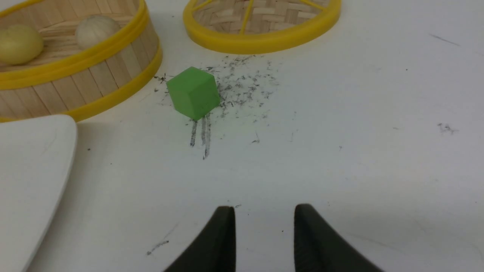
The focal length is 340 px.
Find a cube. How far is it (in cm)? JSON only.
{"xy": [193, 92], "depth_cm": 31.4}
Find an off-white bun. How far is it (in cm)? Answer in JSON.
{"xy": [96, 30], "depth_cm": 37.2}
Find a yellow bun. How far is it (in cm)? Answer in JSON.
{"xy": [19, 44], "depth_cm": 38.6}
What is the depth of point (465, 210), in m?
0.229
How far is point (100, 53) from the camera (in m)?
0.333
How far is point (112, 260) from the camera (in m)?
0.235
